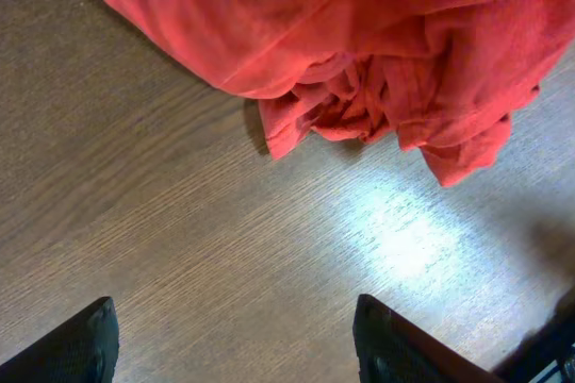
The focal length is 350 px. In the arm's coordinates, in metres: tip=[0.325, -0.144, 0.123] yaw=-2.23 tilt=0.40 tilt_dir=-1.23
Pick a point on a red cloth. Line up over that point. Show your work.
Red cloth: pixel (359, 68)
Spot straight below the gripper: (191, 219)
Gap right in the picture ≈ 0.094 m
Gap up in the picture ≈ 0.093 m
Picture right, in the arm's axes = (cos(yaw), sin(yaw)) = (cos(-2.23), sin(-2.23)) = (-0.612, -0.790)
Picture up, in the arm's axes = (-sin(yaw), cos(yaw)) = (0.790, -0.612)
Move = gap right * picture right + gap up * picture up = 0.094 * (-0.612, -0.790) + 0.093 * (0.790, -0.612) = (0.016, -0.131) m
Goal = tip + move = (0.325, -0.144) + (0.016, -0.131) = (0.341, -0.275) m
Distance to move = sqrt(0.016^2 + (-0.131)^2) = 0.132 m
Lined up to begin with (within 0.02 m)? 0.132 >= 0.02, so no
